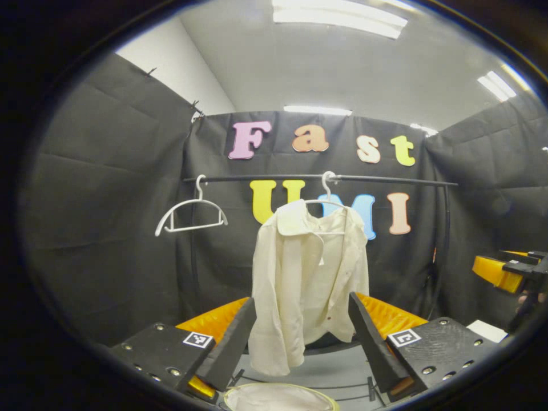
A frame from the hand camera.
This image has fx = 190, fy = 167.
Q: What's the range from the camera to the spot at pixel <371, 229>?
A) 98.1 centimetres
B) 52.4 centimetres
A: A) 98.1 centimetres
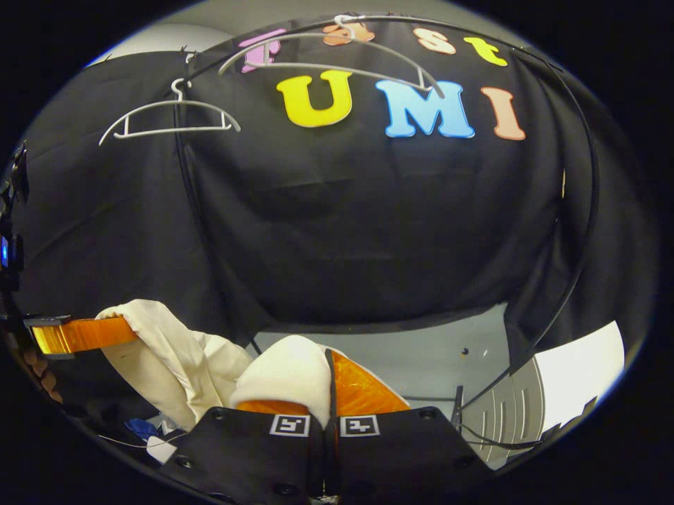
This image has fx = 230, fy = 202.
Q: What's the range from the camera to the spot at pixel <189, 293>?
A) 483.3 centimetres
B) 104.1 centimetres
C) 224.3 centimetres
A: B) 104.1 centimetres
